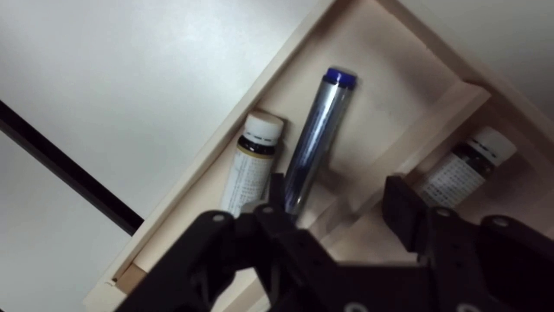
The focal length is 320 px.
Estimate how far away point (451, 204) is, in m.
0.178
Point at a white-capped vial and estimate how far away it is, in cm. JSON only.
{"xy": [250, 173], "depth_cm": 18.9}
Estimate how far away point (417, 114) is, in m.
0.185
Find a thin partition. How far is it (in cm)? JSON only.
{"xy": [450, 116], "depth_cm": 16.4}
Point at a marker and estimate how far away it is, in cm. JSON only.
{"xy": [317, 134], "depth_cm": 18.0}
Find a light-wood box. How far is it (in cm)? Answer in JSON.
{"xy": [243, 112], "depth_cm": 17.8}
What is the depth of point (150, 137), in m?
0.217
